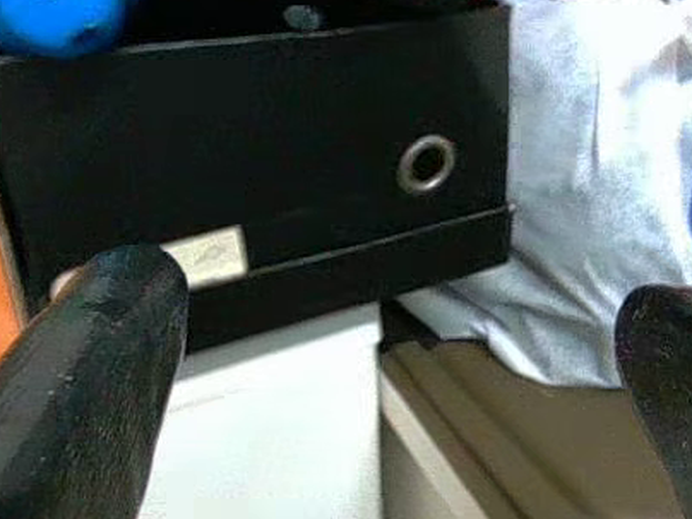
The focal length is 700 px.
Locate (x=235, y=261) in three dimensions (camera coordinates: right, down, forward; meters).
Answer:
(-0.047, 0.001, 0.294)

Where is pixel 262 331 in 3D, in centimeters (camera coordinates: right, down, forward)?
(-3.8, 3.3, 31.7)

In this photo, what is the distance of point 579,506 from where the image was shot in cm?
29.7

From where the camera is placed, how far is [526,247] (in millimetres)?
361

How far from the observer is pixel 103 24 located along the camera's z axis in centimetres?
21.2

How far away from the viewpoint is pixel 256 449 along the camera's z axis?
366 mm

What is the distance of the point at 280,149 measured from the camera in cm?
27.9

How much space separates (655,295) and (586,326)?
27.6cm

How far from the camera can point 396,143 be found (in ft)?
0.96

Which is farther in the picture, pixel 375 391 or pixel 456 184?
pixel 375 391

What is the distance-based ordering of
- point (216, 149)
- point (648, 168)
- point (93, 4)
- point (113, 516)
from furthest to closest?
1. point (648, 168)
2. point (216, 149)
3. point (93, 4)
4. point (113, 516)

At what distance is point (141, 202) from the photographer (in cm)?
26.7

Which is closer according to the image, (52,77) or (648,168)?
(52,77)

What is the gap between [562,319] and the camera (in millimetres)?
364

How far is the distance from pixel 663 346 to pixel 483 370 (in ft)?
1.01

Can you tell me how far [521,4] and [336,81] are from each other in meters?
0.18

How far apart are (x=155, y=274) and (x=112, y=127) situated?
0.18 m

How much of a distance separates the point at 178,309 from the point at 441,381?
0.30 metres

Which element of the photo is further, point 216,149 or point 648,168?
point 648,168

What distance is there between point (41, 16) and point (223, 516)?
275 mm

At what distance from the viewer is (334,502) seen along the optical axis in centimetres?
41.0

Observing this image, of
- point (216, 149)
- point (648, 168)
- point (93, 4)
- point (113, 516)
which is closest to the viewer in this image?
point (113, 516)

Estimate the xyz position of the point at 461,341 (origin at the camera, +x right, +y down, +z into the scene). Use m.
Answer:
(0.068, 0.049, 0.410)
